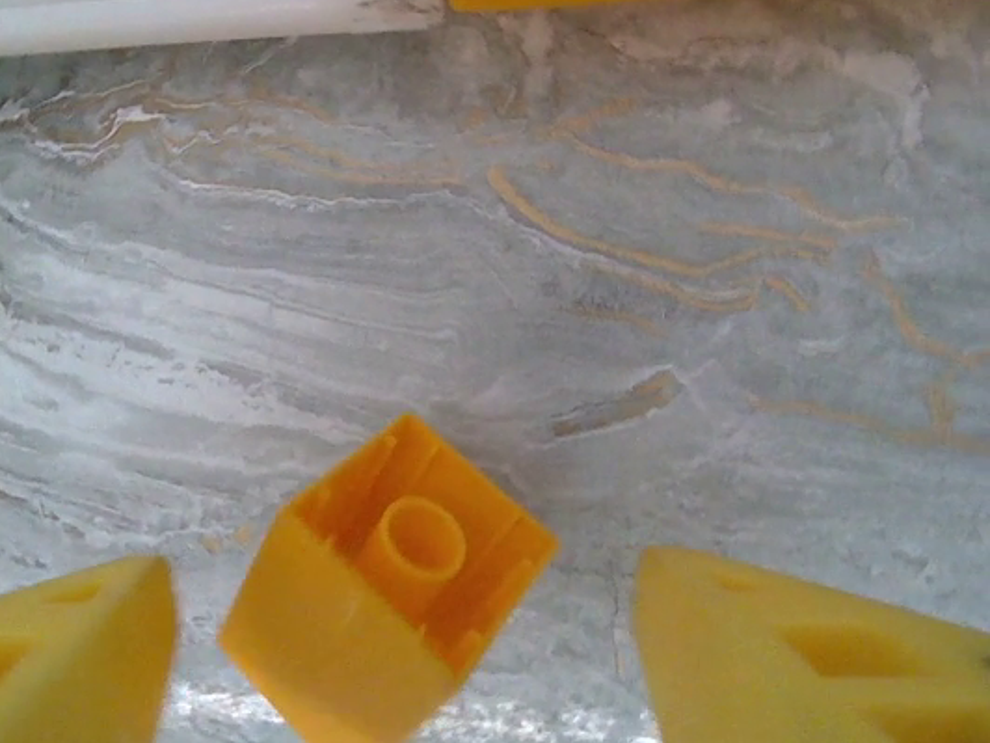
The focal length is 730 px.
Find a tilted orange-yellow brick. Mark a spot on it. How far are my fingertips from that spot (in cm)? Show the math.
Where the fingertips would meet: at (405, 587), depth ≈ 9.3 cm
Tilted orange-yellow brick: at (391, 598), depth ≈ 9.1 cm
Ahead = object depth − fingertip depth = 9.1 − 9.3 = -0.2 cm
Right of the fingertips ≈ -0.2 cm
Down from the fingertips ≈ 0.1 cm
Straight-line distance = √(ahead² + right² + down²) = √((-0.2)² + (-0.2)² + 0.1²) = 0.3 cm
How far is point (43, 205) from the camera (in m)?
0.159
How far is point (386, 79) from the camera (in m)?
0.144
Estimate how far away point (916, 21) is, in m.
0.125
